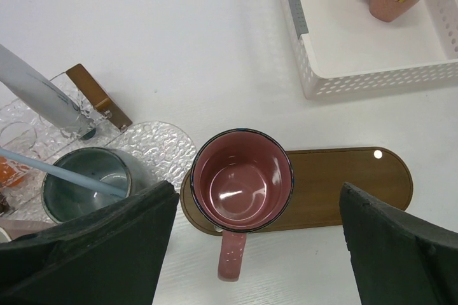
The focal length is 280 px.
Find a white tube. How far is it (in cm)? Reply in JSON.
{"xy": [30, 86], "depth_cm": 23.1}
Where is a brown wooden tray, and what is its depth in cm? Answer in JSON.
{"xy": [326, 168], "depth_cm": 36.6}
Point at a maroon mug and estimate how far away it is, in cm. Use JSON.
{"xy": [242, 176], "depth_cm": 34.4}
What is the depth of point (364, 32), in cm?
45.6
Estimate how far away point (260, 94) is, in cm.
40.7
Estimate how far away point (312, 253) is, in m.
0.364
